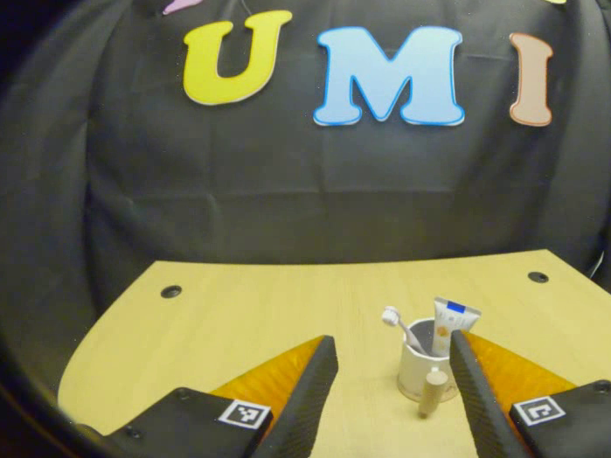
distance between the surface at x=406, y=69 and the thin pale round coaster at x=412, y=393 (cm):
81
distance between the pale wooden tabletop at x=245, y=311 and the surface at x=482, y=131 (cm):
79
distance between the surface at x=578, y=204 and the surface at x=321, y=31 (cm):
102
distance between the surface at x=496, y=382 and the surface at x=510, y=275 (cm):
64
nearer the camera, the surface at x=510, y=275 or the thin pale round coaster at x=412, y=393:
thin pale round coaster at x=412, y=393
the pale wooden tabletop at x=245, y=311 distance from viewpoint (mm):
553
